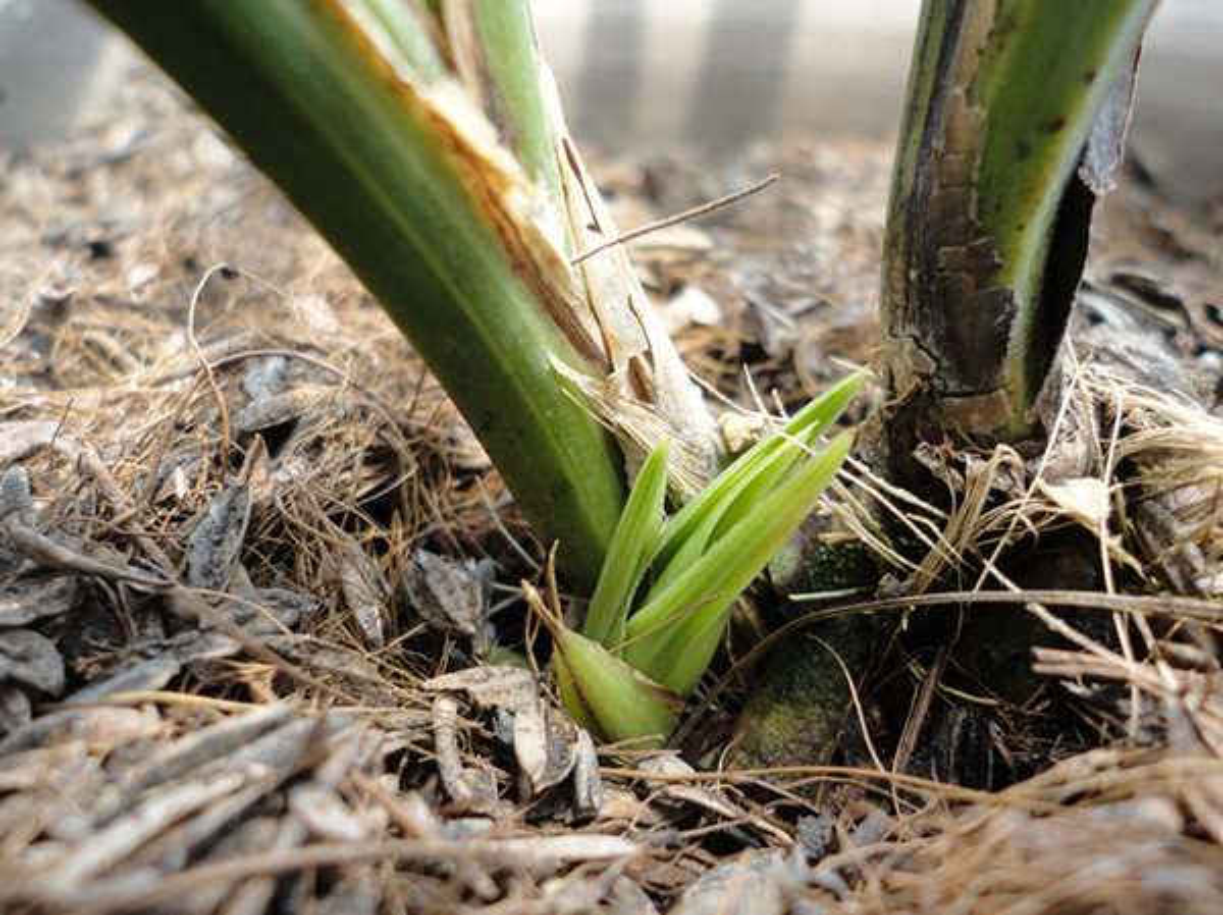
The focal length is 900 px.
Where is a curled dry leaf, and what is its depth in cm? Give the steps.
Location: (530, 728)
Edges: (457, 671), (600, 793)
Size in the image = √((600 - 457)² + (793 - 671)²) = 188 px
Actual size ≈ 3.1 cm
Depth = focal length × actual size / size in the image = 900 × 3.1 / 188 = 14.8 cm
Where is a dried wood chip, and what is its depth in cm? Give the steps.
Location: (208, 744)
Edges: (127, 783), (300, 706)
Size in the image = √((300 - 127)² + (783 - 706)²) = 189 px
Actual size ≈ 2.5 cm
Depth = focal length × actual size / size in the image = 900 × 2.5 / 189 = 11.9 cm
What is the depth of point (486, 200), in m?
0.142
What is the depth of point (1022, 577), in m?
0.162
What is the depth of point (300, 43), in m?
0.122
